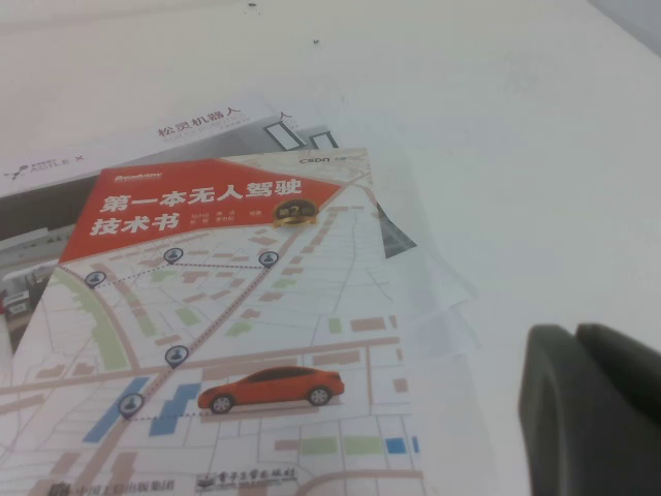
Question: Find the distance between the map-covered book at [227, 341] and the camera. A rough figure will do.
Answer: 29 cm.

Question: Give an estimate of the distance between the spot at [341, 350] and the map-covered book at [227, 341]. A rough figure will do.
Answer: 5 cm.

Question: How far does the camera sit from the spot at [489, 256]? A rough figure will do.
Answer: 34 cm.

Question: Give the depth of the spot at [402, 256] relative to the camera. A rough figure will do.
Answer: 34 cm.

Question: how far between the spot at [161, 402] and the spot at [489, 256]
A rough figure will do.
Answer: 18 cm.

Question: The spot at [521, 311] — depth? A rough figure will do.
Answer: 30 cm.

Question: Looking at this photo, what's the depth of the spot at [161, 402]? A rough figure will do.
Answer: 26 cm.

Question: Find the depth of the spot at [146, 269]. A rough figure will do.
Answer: 33 cm.

